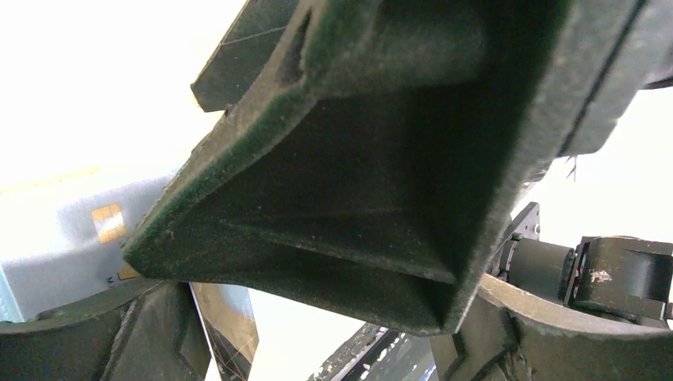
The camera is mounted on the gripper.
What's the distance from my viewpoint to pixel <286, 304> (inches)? Depth: 7.5 inches.
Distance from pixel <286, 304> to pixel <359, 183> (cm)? Straight line: 14.8 centimeters.
